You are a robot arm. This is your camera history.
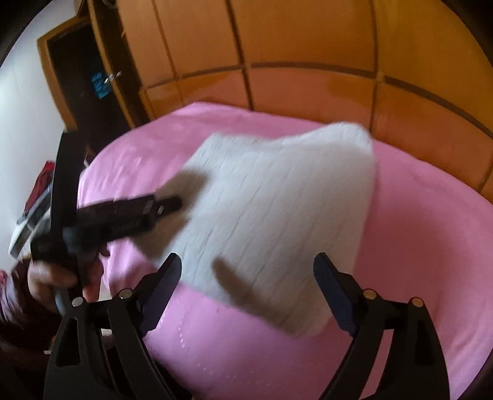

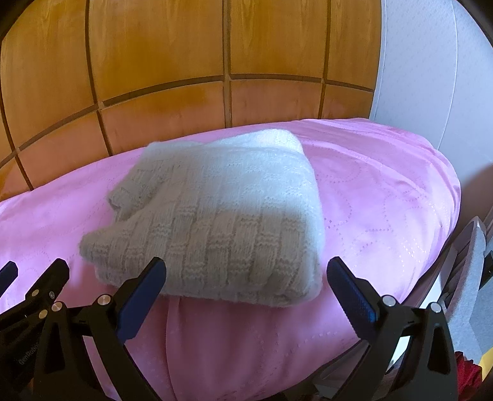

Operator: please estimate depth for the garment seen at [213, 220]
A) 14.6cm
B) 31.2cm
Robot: A
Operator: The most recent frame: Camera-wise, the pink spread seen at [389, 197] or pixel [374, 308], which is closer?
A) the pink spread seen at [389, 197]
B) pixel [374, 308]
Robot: B
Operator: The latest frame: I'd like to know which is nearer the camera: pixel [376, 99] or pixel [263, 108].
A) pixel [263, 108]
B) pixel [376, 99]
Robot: A
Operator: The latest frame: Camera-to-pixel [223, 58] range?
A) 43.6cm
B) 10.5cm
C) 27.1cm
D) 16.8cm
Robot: A
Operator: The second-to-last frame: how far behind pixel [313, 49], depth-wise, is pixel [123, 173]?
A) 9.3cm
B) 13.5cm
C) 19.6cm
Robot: A
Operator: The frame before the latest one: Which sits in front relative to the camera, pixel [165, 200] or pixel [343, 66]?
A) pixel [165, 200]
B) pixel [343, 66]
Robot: A
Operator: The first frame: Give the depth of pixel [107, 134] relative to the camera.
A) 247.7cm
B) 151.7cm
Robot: B
